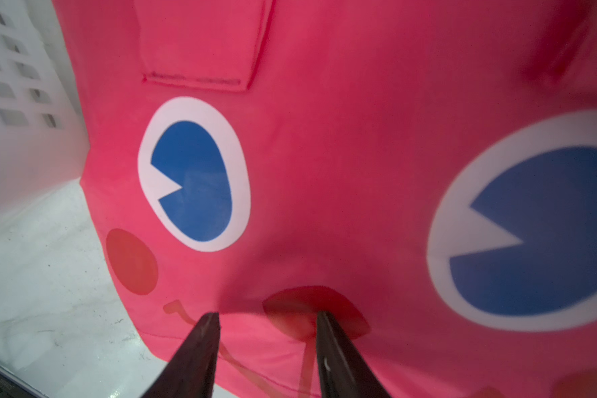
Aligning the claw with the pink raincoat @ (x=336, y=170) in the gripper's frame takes 21mm to the right and 62mm up.
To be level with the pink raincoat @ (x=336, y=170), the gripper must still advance 7mm.
